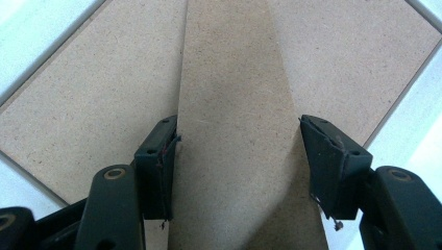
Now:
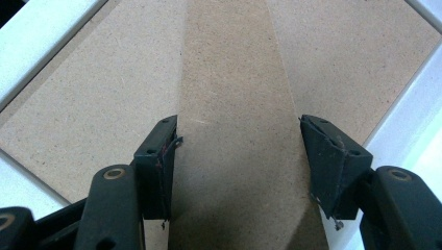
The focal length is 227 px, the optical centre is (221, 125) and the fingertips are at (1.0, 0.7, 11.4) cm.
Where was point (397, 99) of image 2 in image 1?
[399, 99]
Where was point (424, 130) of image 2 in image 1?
[427, 131]
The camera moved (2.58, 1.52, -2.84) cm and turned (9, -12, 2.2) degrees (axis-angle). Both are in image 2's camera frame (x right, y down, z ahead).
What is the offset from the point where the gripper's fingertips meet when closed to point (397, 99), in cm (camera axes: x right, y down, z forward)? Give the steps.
In image 1: (399, 99)
Lens distortion: small
With the camera's turn undone = (399, 99) rotated by (-9, 12, -2.2) degrees = (489, 124)
Shift in x = 489 - 397 = 92 px
Pixels from centre = 489 - 221 = 268 px
Depth = (focal length * move right - pixels from centre * move ahead) / shift = (227 * 2.58 - 268 * (-2.84)) / 92 = (585.66 - (-761.12)) / 92 = 1346.78 / 92 = 14.6 cm
Right of the camera ≈ 11.5 cm
Down from the camera ≈ -1.7 cm
Offset = (right, down, depth) - fingertips = (11.5, -1.7, 14.6) - (1.0, 0.7, 11.4) = (10.5, -2.4, 3.2) cm
Between the fingers? no
